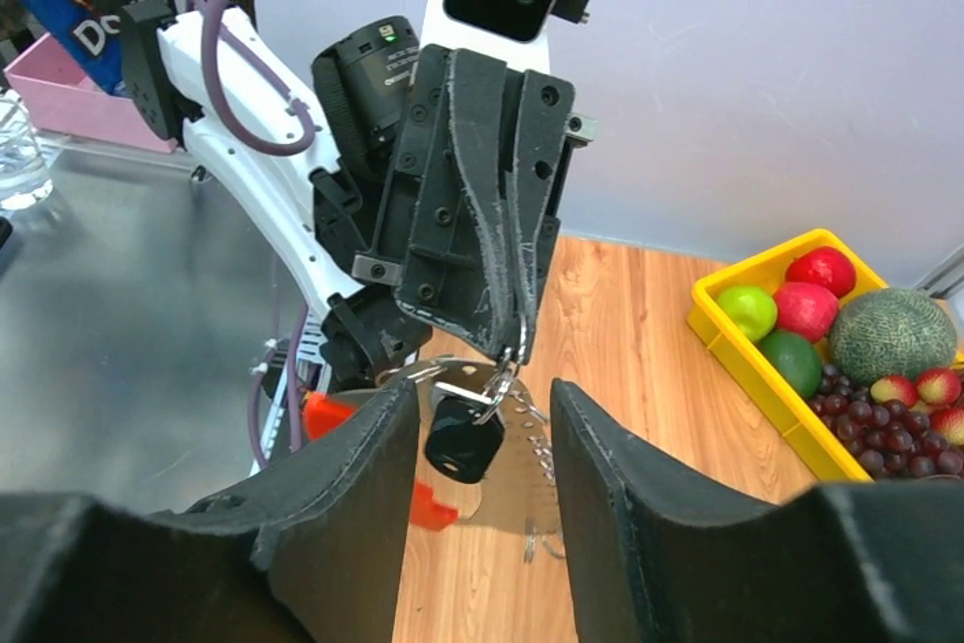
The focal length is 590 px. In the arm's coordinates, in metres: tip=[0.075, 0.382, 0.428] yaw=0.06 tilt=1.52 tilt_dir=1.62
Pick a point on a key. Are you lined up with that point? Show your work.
Key: at (464, 444)
Going straight down, the gripper lands at: (455, 430)
Error right in the picture: about 0.004 m
Error up in the picture: about -0.002 m
Picture right, in the arm's axes = (cos(yaw), sin(yaw)) = (cos(0.06), sin(0.06)) = (0.998, 0.060)
Picture up, in the arm's axes = (-sin(yaw), cos(yaw)) = (-0.060, 0.998)
Move = error right * picture right + error up * picture up = 0.004 * (0.998, 0.060) + (-0.002) * (-0.060, 0.998) = (0.004, -0.002) m
Target = tip + move = (0.075, 0.382) + (0.004, -0.002) = (0.079, 0.380) m
Distance to move = sqrt(0.004^2 + (-0.002)^2) = 0.004 m
Lined up (within 0.02 m)? 0.004 < 0.02, so yes
